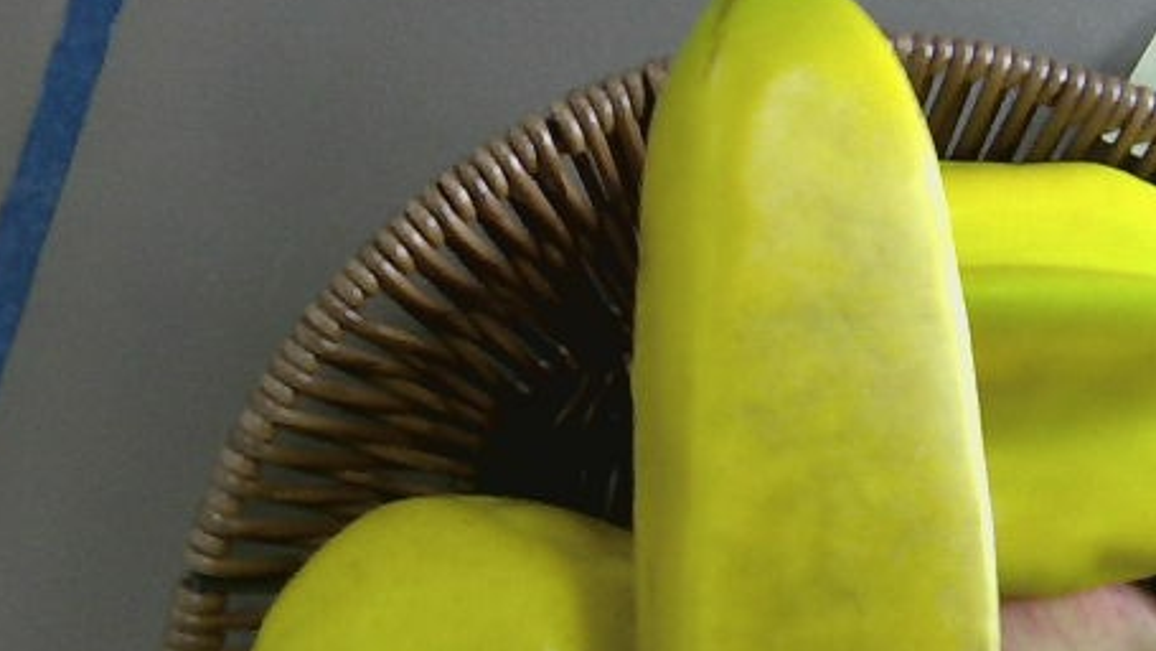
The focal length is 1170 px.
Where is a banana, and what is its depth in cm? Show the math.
Location: (811, 502)
Endpoints: (636, 417), (977, 413)
Apparent size = sqrt((977 - 636)^2 + (417 - 413)^2) = 341 px
Physical size ≈ 3.7 cm
Depth = focal length * physical size / apparent size = 1170 * 3.7 / 341 = 12.7 cm
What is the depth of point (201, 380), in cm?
22.8
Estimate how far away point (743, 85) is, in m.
0.132
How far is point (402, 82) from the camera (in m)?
0.232
